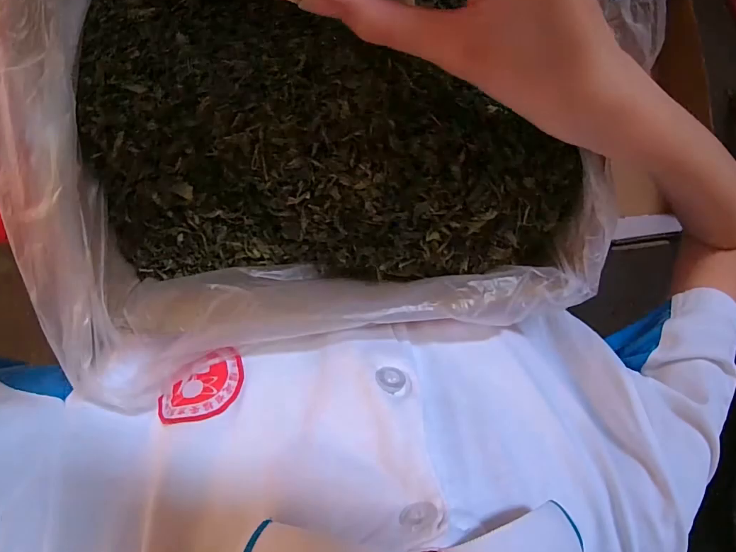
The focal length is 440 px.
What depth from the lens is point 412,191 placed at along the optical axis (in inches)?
7.55

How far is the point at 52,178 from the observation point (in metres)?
0.147

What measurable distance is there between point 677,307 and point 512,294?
0.430ft

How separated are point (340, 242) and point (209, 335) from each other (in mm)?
80

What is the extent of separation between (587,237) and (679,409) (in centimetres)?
11.0

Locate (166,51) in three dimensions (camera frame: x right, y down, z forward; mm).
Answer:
(-101, -117, 185)

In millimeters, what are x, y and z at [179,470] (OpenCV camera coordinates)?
(-78, 84, 159)

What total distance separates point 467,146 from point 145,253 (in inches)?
7.31

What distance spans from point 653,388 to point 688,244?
13.2 cm

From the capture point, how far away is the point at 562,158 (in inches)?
7.82

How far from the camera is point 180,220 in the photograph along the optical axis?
21.5cm

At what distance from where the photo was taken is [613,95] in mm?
128

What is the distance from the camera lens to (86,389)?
172 millimetres

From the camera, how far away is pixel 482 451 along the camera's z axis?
17.6 centimetres

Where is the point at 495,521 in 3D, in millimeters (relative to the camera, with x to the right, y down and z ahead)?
(54, 99, 151)

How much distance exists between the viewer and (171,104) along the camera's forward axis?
0.190 meters

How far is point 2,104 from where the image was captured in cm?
13.2
